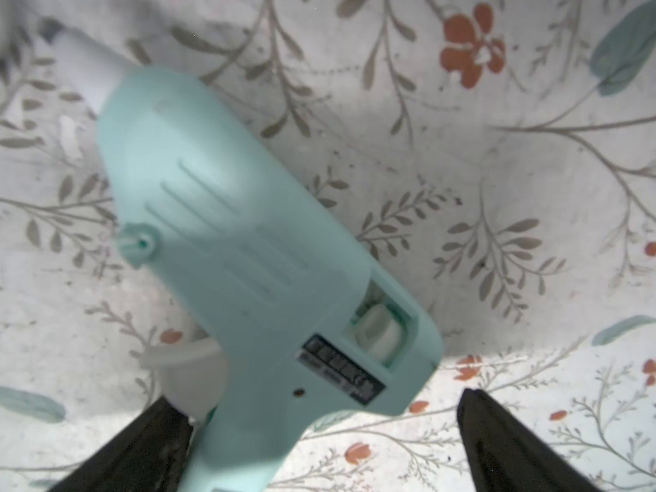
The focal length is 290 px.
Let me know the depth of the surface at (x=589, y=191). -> About 9.6 cm
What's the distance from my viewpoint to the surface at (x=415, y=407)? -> About 11.8 cm
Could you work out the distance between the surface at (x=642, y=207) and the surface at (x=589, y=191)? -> About 2.5 cm
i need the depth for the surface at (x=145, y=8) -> About 6.5 cm
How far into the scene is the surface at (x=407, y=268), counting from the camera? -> About 9.6 cm
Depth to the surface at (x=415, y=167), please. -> About 8.5 cm
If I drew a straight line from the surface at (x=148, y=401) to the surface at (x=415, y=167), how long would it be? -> About 11.5 cm
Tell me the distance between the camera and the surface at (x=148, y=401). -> About 10.0 cm
